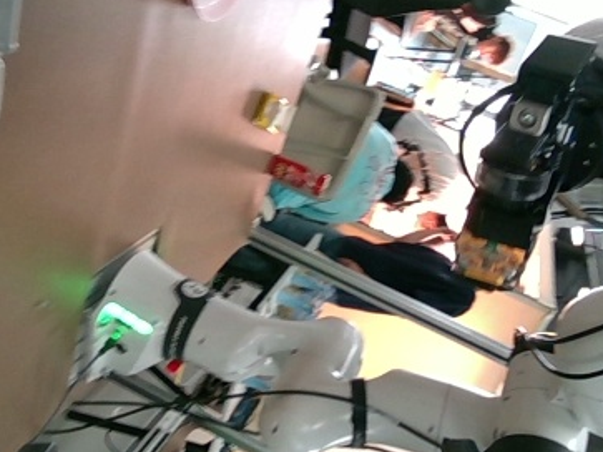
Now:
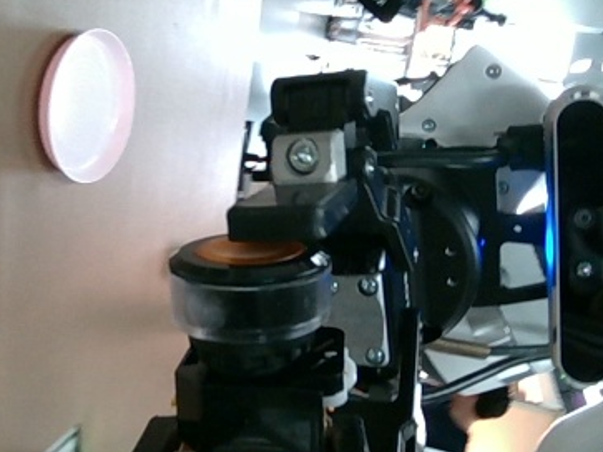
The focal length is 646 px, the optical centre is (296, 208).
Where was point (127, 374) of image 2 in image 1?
[200, 194]
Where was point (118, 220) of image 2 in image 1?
[222, 58]
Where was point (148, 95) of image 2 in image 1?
out of view
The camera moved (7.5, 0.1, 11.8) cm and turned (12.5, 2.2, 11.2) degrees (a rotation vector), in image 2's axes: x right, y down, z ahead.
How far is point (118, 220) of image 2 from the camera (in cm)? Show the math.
In image 1: (222, 58)
Lens distortion: small
Corrected for the turn = (222, 58) rotated by (-12.5, -2.2, -11.2) degrees = (185, 219)
Parallax in x = 185 - 118 = 67 px
Pixels from centre = 185 - 296 = -111 px
Depth = (focal length · move right - pixels from centre · move ahead) / parallax = (646 · 7.5 - (-111) · 11.8) / 67 = (4845 - (-1309.8)) / 67 = 6154.8 / 67 = 91.9 cm
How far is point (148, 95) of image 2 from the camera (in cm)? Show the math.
In image 1: out of view, so can't triangulate
Estimated depth ≈ 92.7 cm
